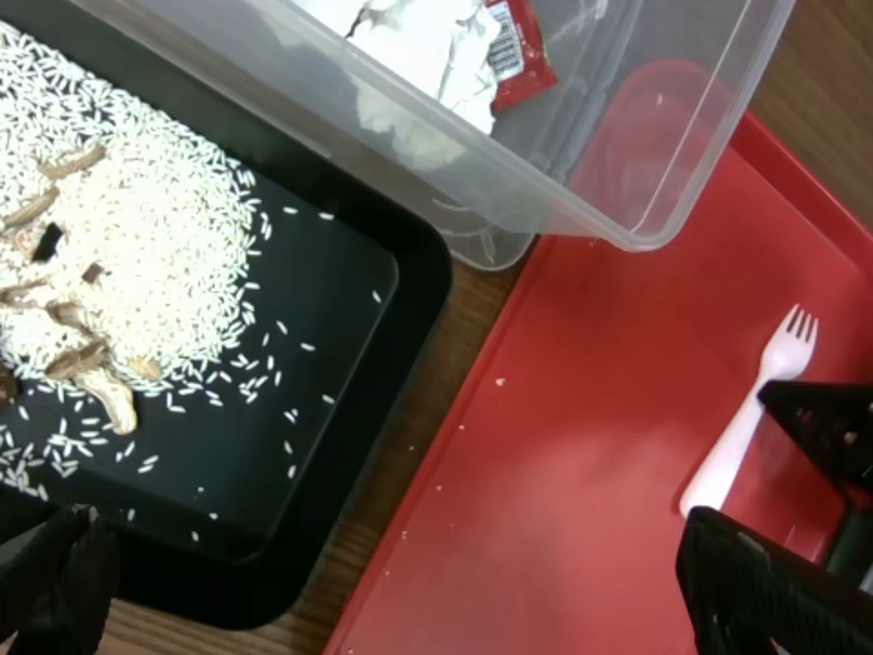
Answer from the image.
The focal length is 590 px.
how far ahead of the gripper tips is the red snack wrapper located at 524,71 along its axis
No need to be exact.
I'd say 24 cm.
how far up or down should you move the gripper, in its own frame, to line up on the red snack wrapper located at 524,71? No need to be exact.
It's 6 cm up in the gripper's frame.
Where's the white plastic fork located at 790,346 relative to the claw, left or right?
I'd say right.
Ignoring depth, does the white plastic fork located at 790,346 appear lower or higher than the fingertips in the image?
In the image, the white plastic fork located at 790,346 appears higher than the fingertips.
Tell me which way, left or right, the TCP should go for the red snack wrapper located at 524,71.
Looks like right.
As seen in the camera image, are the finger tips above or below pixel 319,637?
In the camera image, the finger tips are above pixel 319,637.
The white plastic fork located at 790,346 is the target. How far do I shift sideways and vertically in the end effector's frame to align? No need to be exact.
It's 25 cm right and 10 cm down.
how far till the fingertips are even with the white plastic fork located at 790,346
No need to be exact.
Around 27 cm to go.
